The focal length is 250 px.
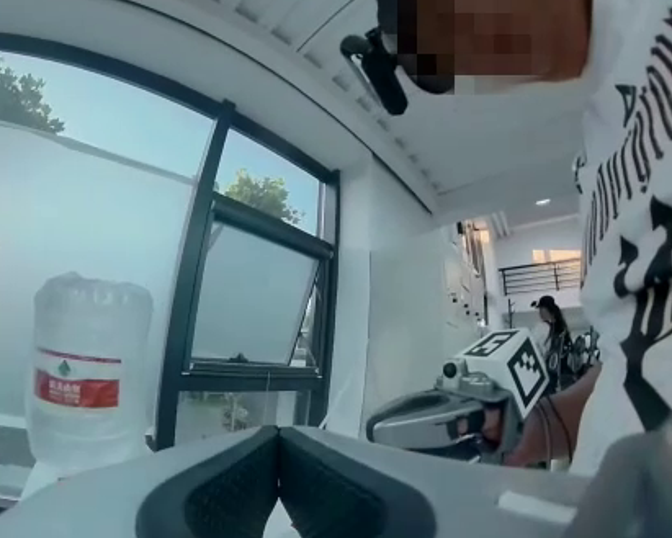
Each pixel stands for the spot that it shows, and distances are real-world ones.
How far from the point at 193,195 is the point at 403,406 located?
1.19m

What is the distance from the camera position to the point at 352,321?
144.7cm

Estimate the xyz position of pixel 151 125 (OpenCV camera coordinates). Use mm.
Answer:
(-894, -797, 985)

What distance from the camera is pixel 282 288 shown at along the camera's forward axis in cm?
147.5

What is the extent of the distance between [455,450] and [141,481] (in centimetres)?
27.3

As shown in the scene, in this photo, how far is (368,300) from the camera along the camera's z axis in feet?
4.65

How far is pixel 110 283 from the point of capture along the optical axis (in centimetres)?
36.1

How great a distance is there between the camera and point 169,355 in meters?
0.78

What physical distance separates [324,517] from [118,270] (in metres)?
1.14

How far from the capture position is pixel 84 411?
0.821 feet

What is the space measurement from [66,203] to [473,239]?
6215 millimetres

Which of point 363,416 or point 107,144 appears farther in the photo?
point 363,416

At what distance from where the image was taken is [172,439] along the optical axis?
701mm

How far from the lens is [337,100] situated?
1.50 m

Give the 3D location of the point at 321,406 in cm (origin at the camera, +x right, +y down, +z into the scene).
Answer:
(-6.2, 82.8, 135.6)

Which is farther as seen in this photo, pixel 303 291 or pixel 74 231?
pixel 303 291

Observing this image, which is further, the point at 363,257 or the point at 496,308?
the point at 496,308
